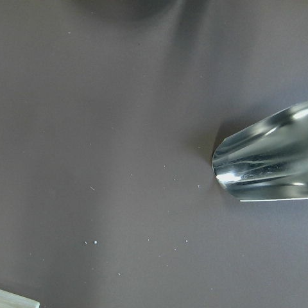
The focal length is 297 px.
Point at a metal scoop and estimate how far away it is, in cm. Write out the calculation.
Pixel: (271, 157)
Edges: (267, 117), (267, 201)
Span in pixels = 201 - 117 = 84 px
Actual span ≈ 9.0 cm
Depth = focal length * actual span / span in pixels = 297 * 9.0 / 84 = 31.8 cm
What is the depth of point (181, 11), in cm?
32.7
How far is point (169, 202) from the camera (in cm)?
33.3
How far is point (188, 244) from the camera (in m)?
0.33
